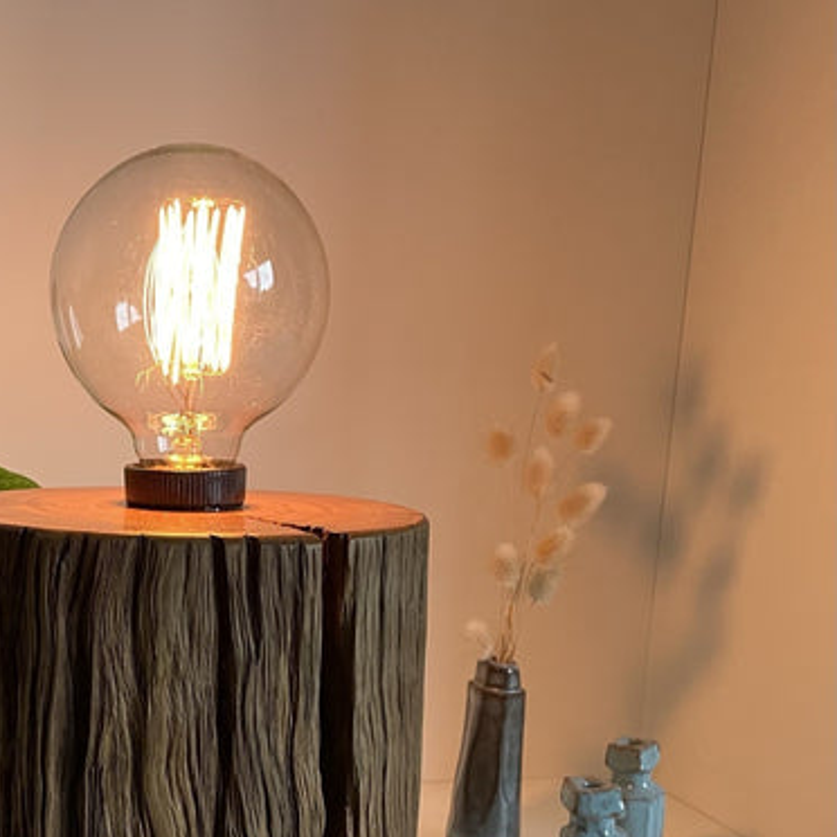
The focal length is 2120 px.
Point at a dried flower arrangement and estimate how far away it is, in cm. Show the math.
Pixel: (543, 500)
Opposite edges: (507, 662), (554, 345)
Apparent size = sqrt((554 - 507)^2 + (662 - 345)^2) = 320 px
True size: about 14.6 cm
Depth = focal length * true size / apparent size = 2120 * 14.6 / 320 = 96.7 cm
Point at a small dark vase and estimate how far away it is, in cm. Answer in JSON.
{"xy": [489, 770], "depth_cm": 94.4}
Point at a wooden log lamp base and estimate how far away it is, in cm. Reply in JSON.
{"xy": [185, 826], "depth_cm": 68.3}
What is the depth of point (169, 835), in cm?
68.3
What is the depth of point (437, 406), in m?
1.01
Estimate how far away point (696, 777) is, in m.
1.04
